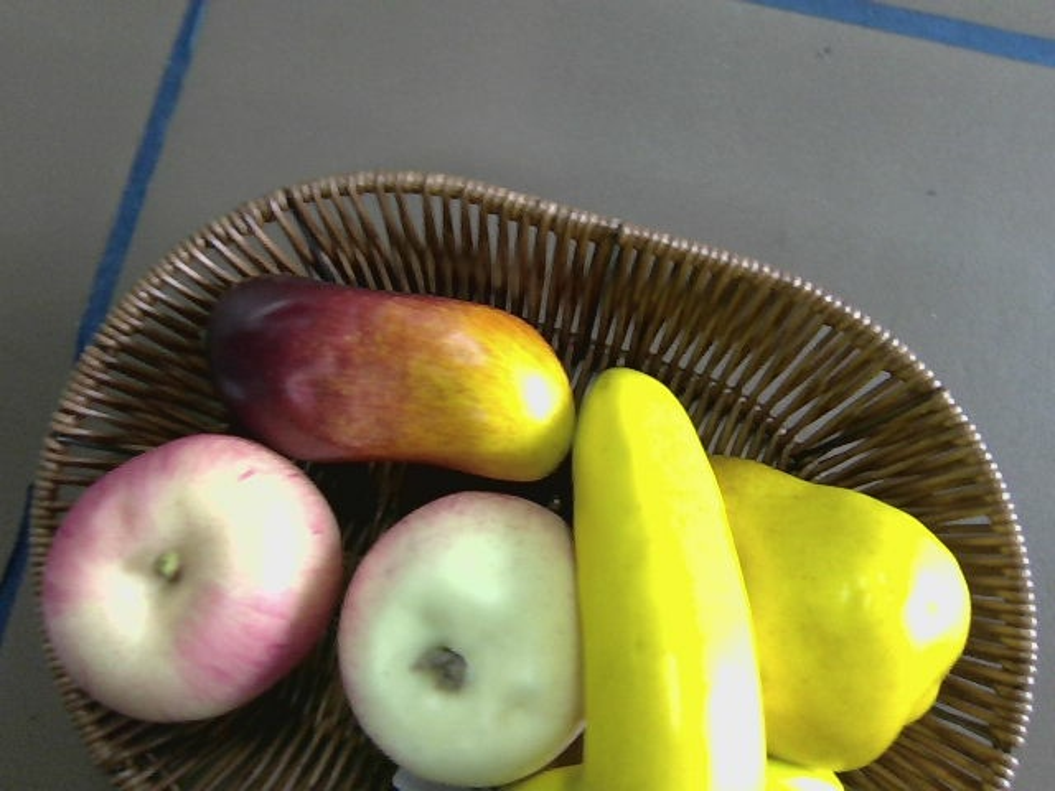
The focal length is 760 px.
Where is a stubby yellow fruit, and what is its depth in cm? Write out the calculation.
Location: (859, 597)
Edge pixels: (832, 487), (884, 751)
Apparent span = √((884 - 832)² + (751 - 487)²) = 269 px
Real span ≈ 6.9 cm
Depth = focal length × real span / apparent span = 760 × 6.9 / 269 = 19.5 cm
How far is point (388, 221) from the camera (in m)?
0.254
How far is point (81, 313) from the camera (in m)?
0.302
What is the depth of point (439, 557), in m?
0.205
